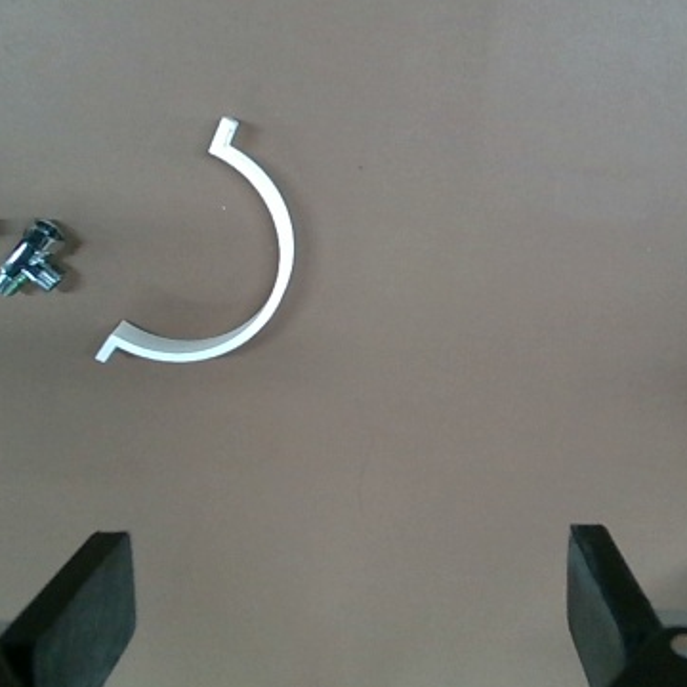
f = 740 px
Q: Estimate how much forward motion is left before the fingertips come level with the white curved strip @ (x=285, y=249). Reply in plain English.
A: The approach depth from the fingertips to the white curved strip @ (x=285, y=249) is about 36.3 cm.
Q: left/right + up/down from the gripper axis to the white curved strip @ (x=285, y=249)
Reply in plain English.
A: In the tool frame, pointing the fingers straight at the white curved strip @ (x=285, y=249) calls for a shift of 7.2 cm left and 4.2 cm up.
